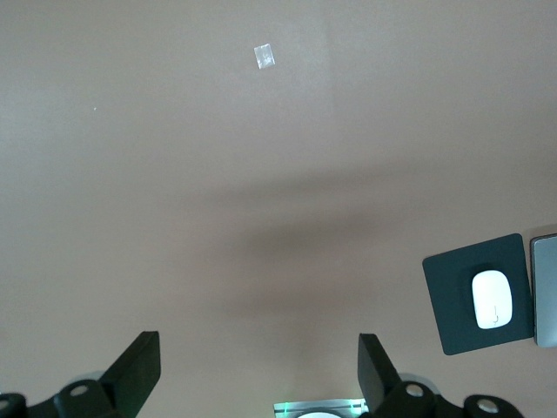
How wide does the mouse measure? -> 6.1 centimeters or so.
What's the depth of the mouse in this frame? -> About 56.4 centimeters from the camera.
